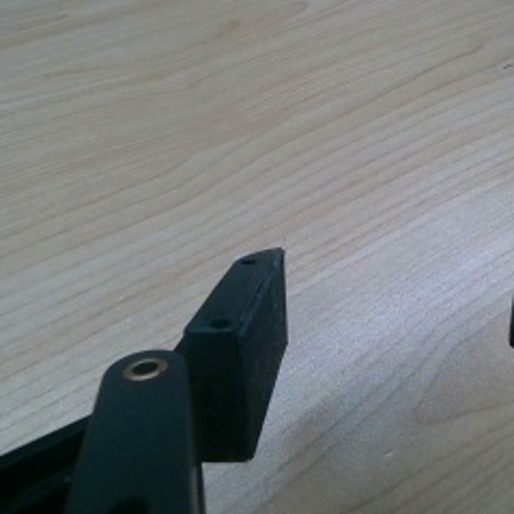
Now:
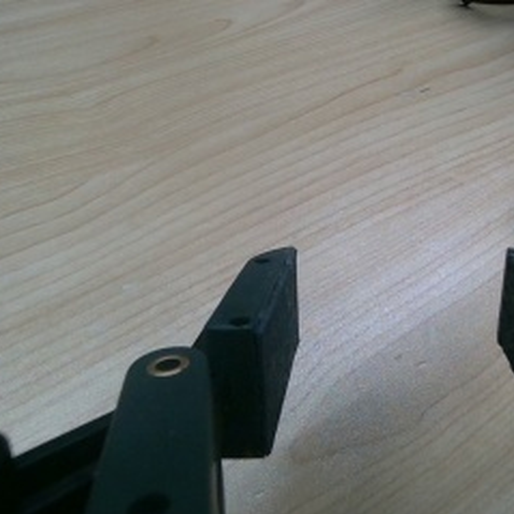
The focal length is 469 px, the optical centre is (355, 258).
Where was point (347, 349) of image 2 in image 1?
[459, 318]
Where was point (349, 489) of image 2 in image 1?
[476, 451]
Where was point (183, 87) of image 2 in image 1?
[269, 67]
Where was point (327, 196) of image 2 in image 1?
[423, 171]
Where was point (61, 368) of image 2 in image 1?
hidden
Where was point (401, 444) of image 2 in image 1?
out of view
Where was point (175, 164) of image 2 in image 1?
[270, 141]
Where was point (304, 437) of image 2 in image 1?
[426, 401]
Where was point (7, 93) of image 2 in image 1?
[105, 77]
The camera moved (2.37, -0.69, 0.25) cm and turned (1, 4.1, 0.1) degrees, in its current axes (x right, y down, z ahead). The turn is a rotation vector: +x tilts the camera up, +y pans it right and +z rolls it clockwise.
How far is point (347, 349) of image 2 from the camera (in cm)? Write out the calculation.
In image 1: (459, 318)
Lens distortion: small
Without the rotation = (459, 318) rotated by (-1, -4.1, -0.1) degrees = (425, 325)
Parallax in x = 425 − 347 = 78 px
Pixels from centre = 425 − 355 = 70 px
Depth = (focal length × move right − pixels from centre × move ahead) ÷ parallax = (469 × 2.37 − 70 × 0.25) ÷ 78 = (1111.53 − 17.5) ÷ 78 = 1094.03 ÷ 78 = 14.0 cm
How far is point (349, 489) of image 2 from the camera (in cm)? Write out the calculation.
In image 1: (476, 451)
Lens distortion: small
Without the rotation = (476, 451) rotated by (-1, -4.1, -0.1) degrees = (442, 457)
Parallax in x = 442 − 349 = 93 px
Pixels from centre = 442 − 355 = 87 px
Depth = (focal length × move right − pixels from centre × move ahead) ÷ parallax = (469 × 2.37 − 87 × 0.25) ÷ 93 = (1111.53 − 21.75) ÷ 93 = 1089.78 ÷ 93 = 11.7 cm
